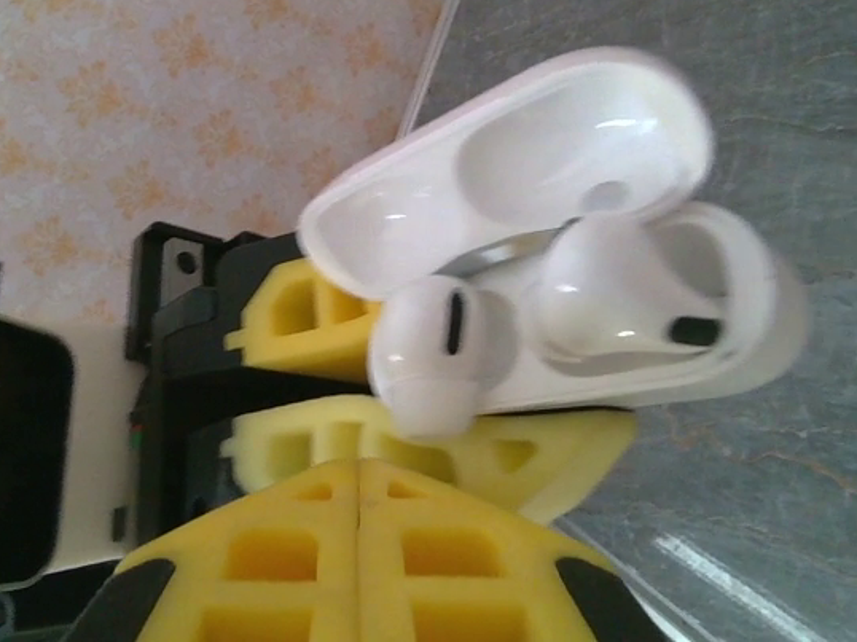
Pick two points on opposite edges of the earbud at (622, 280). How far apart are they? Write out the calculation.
True span ≈ 1.5 cm
Edges: (620, 216), (626, 351)
Span in pixels = √((626 − 620)² + (351 − 216)²) = 135 px
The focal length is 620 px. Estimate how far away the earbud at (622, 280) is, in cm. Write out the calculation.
Depth = focal length × true span ÷ span in pixels = 620 × 1.5 ÷ 135 = 6.9 cm
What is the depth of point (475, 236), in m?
0.09
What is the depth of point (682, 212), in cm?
7.1
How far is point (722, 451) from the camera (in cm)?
35.3
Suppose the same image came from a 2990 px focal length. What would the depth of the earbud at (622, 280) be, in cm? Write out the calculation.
Depth = focal length × true span ÷ span in pixels = 2990 × 1.5 ÷ 135 = 33.2 cm
